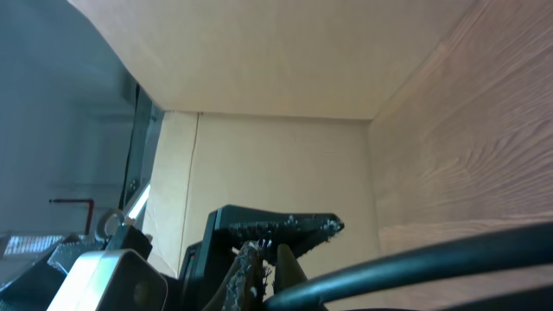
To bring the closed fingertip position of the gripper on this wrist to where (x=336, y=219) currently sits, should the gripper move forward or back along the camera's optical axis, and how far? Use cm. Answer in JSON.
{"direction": "forward", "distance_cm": 7.5}

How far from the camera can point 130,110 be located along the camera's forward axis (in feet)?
12.022

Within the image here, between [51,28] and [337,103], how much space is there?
3.274 metres

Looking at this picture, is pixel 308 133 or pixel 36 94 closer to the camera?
pixel 308 133

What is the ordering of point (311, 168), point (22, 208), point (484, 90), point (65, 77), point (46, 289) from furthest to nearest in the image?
point (65, 77)
point (22, 208)
point (311, 168)
point (484, 90)
point (46, 289)

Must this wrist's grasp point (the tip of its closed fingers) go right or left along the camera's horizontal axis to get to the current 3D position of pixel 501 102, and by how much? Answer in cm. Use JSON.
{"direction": "right", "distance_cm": 36.5}

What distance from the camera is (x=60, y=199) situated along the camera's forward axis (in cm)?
320.5

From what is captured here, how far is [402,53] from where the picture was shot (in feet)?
2.111

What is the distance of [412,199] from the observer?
72.6 centimetres

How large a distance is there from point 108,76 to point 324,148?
3.290 meters

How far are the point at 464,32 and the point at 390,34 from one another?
0.431 ft

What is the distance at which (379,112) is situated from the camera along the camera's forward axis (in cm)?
94.1

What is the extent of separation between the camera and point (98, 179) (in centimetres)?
343.2

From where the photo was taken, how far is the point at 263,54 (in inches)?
26.12

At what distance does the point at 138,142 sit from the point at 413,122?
3510 mm

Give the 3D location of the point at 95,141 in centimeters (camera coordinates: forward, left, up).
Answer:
(353.5, 226.8, 16.2)

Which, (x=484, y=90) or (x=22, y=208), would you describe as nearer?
(x=484, y=90)

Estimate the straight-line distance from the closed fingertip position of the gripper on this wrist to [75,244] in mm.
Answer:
159

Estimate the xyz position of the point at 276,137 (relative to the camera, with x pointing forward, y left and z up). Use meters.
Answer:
(1.069, -0.007, 0.062)

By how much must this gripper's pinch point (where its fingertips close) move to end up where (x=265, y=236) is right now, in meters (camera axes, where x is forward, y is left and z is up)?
(0.086, 0.005, -0.018)

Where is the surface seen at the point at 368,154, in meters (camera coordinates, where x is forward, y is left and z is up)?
(1.049, -0.353, -0.001)

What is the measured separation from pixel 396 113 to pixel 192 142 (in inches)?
28.43

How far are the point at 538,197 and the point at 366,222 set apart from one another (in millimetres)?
623

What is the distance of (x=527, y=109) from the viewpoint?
401 mm

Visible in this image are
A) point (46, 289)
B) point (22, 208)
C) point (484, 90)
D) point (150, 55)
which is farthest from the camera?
point (22, 208)

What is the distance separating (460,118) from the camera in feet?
1.773

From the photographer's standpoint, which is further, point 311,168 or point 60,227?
point 60,227
